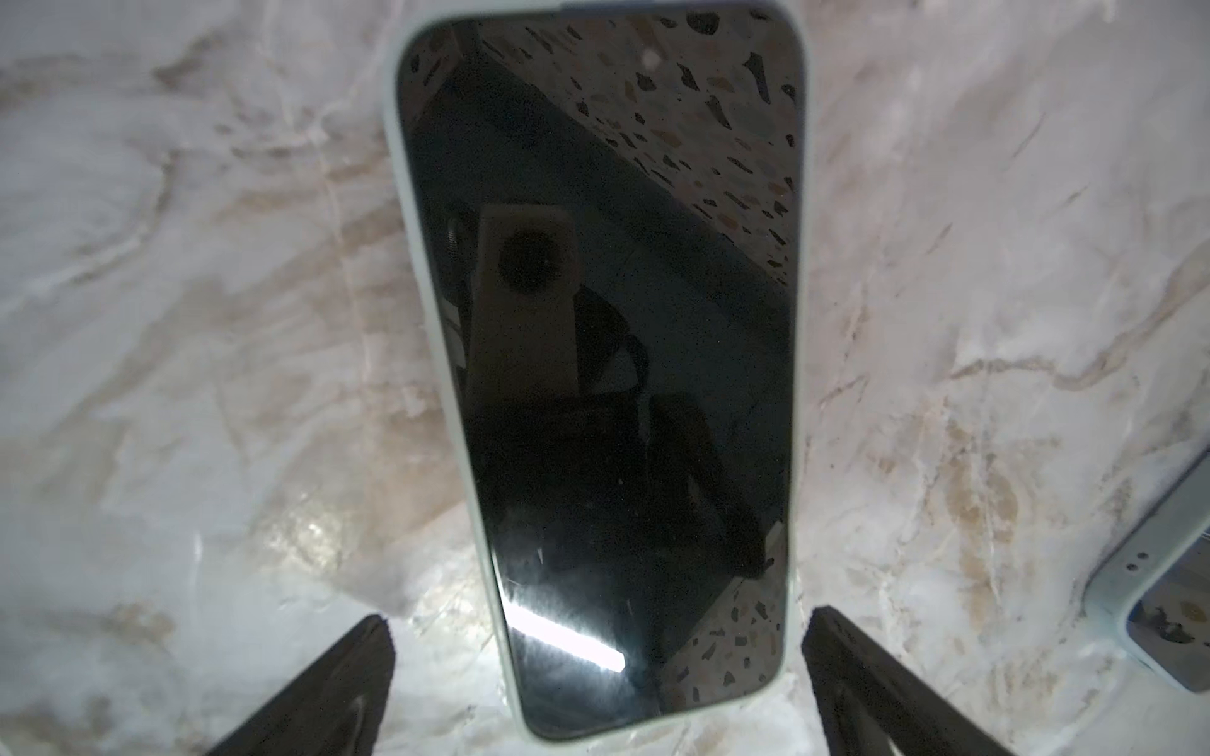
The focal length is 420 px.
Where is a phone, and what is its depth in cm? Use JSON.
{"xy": [599, 135], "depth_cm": 7.3}
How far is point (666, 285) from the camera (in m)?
0.081
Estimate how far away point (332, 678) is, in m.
0.074
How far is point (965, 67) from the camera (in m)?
0.093
